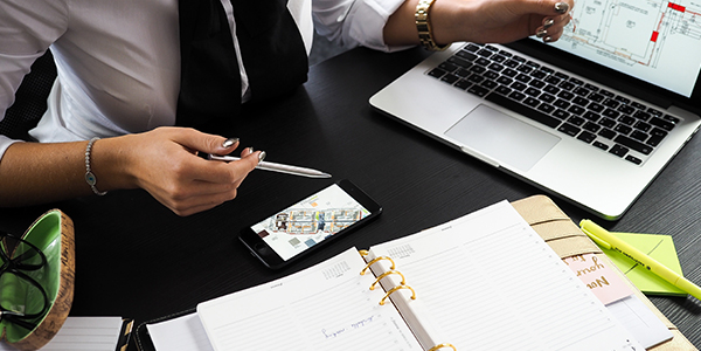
Input: Before I go further, how long is the smartphone in centimetres?
Output: 12.6
Input: Give me the width of the silver pen, please. In centimetres, please.
Output: 0.7
Input: The laptop key seen at (523, 110) is how far from the laptop keyboard seen at (557, 100) in centimetres?
Output: 4.1
Input: Quick question, how long is the laptop keyboard in centimetres?
Output: 24.8
Input: What is the true length of the laptop key seen at (523, 110), not its size in pixels in centimetres?
Output: 8.3
